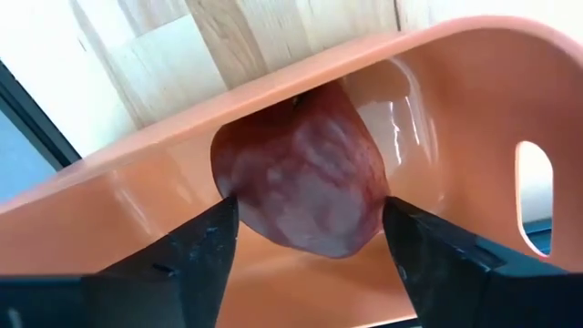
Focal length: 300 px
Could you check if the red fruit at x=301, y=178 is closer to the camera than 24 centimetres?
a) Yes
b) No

a

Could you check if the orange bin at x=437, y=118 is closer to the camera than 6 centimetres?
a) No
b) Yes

a

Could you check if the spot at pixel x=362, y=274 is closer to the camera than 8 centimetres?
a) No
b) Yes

a

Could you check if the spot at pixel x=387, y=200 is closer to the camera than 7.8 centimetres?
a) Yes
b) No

b

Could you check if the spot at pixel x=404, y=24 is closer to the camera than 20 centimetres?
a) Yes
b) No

a

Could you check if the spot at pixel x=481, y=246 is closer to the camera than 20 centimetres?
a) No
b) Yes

b

